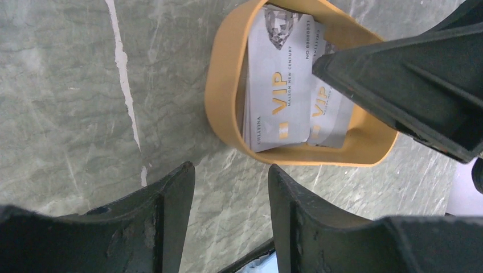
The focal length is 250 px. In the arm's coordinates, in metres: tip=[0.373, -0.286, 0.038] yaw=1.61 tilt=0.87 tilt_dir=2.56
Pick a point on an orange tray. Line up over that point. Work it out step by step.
Orange tray: pixel (369, 141)
Spot straight below the gripper: (207, 154)
Gap right in the image ≈ 0.151 m
Gap up in the image ≈ -0.003 m
Image right, in the arm's axes = (cos(yaw), sin(yaw)) = (cos(1.61), sin(1.61)) = (-0.039, 0.999)
Image up, in the arm's axes = (-sin(yaw), cos(yaw)) = (-0.999, -0.039)
Move = gap right × image right + gap up × image up = 0.151 × (-0.039, 0.999) + (-0.003) × (-0.999, -0.039) = (-0.003, 0.151) m
Target = tip + move = (0.373, -0.286) + (-0.003, 0.151) = (0.370, -0.135) m
Distance to move = √((-0.003)² + 0.151²) = 0.151 m
Already lined up (within 0.02 m)? 0.151 ≥ 0.02, so no
